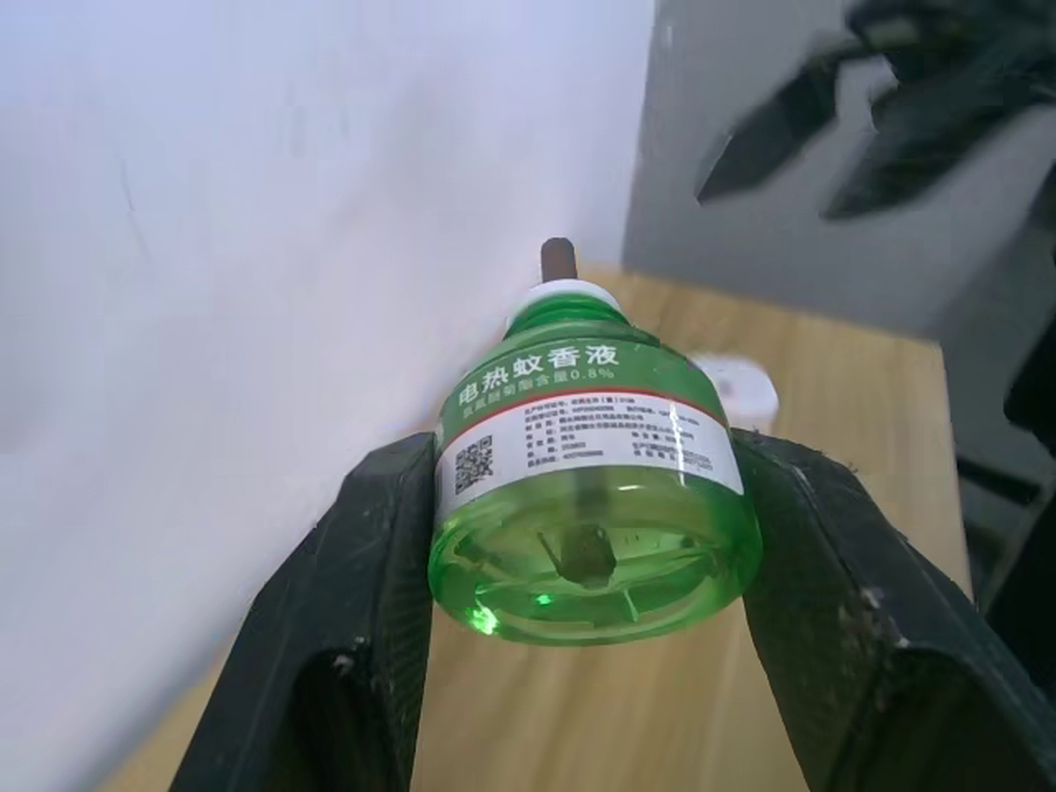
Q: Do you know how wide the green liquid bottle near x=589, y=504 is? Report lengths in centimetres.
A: The green liquid bottle near x=589, y=504: about 3.7 cm.
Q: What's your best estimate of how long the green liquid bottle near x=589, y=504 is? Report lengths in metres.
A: My estimate is 0.056 m.
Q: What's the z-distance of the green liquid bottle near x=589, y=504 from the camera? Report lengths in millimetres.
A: Close to 71 mm.
